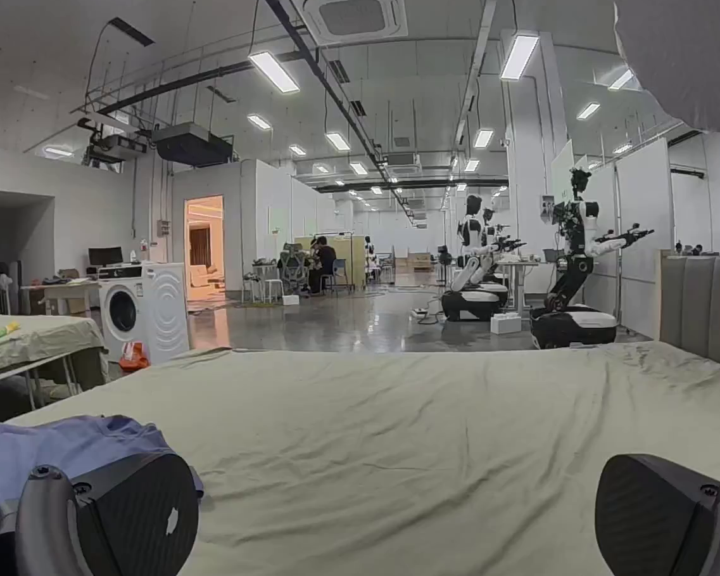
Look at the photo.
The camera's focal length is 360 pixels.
Prompt: Which is the more distant of point column 341, row 155 and point column 217, row 479?
Response: point column 341, row 155

Prompt: Measure how far point column 341, row 155 and point column 258, row 301 are from each other.
Response: 4.18 m

Prompt: quick check: point column 191, row 188 or point column 426, row 400 closer to cam?
Response: point column 426, row 400

Prompt: the depth at point column 258, row 301?
Response: 7.16 m

Prompt: Is point column 486, row 252 further back in the scene than point column 454, row 65? Return a boolean.
Response: false

Prompt: If you measured straight from point column 426, row 400 to point column 486, row 252 with a ruler, what would you get?
Response: 3.67 m

